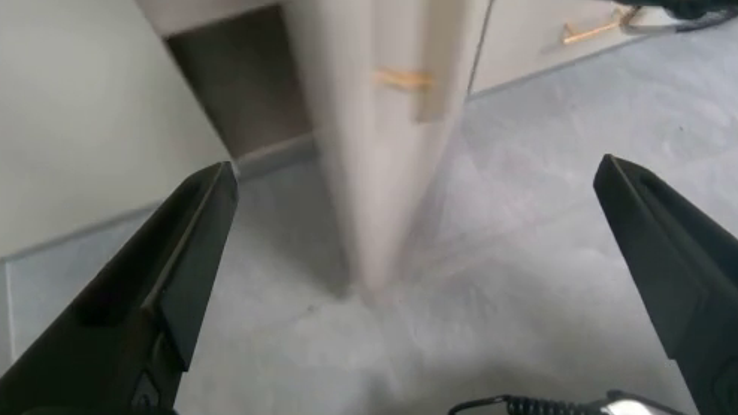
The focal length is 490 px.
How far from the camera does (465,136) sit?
915 millimetres

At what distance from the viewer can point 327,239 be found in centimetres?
84.6

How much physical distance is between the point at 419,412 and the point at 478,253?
0.274m

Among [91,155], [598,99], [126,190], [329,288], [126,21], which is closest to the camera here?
[126,21]

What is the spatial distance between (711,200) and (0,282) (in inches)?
48.34

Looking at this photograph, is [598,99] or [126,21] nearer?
[126,21]

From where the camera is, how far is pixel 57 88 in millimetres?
493

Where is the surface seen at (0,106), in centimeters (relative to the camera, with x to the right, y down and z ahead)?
(-36.7, -10.1, 48.4)

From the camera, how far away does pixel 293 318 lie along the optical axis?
0.794 meters

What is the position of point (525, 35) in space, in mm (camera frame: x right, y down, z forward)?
(237, -263, 722)

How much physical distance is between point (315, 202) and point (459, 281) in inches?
11.29

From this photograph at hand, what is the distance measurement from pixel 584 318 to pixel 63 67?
779mm

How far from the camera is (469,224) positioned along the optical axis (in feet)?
2.782

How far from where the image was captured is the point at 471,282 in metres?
0.808

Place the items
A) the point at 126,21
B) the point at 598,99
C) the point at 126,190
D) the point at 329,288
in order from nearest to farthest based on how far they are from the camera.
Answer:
the point at 126,21
the point at 126,190
the point at 329,288
the point at 598,99

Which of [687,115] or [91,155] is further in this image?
[687,115]

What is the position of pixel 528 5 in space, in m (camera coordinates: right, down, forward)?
(0.222, -0.284, 0.664)

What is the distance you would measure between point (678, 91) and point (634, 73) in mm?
93

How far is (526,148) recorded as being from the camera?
89.9 cm

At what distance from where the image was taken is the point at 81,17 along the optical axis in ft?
1.415

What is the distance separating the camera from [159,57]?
0.507 meters

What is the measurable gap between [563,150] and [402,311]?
42.8 centimetres
